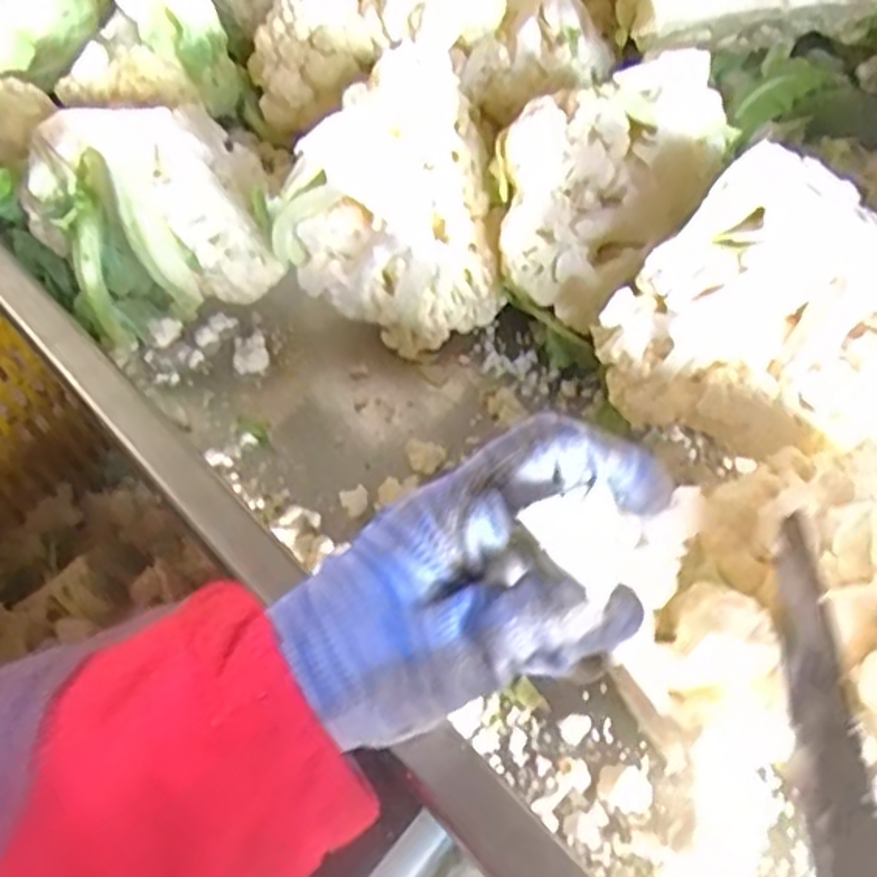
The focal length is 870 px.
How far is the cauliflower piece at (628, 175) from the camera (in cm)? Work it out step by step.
Edges: (705, 51), (505, 282)
Physical size ≈ 14.1 cm
Apparent size = √((705 - 505)² + (282 - 51)²) = 306 px
Depth = focal length × physical size / apparent size = 870 × 14.1 / 306 = 40.1 cm
